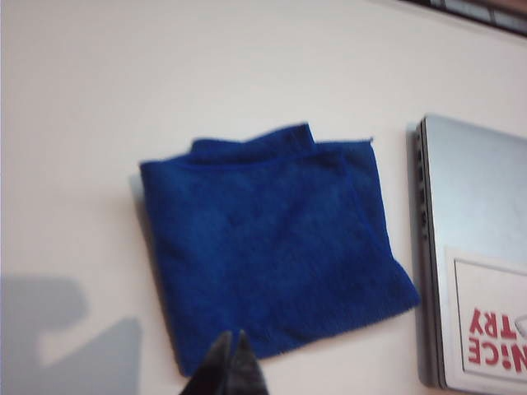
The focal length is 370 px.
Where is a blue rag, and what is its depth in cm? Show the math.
Pixel: (268, 222)
Opposite edges: (158, 266), (383, 210)
Size in pixels = √((383 - 158)² + (266 - 210)²) = 232 px
Physical size ≈ 16.8 cm
Depth = focal length × physical size / size in pixels = 370 × 16.8 / 232 = 26.8 cm
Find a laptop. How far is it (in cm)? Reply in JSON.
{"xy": [471, 166], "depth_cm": 32.4}
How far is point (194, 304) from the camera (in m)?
0.219
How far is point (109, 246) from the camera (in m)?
0.244
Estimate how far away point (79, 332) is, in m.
0.217
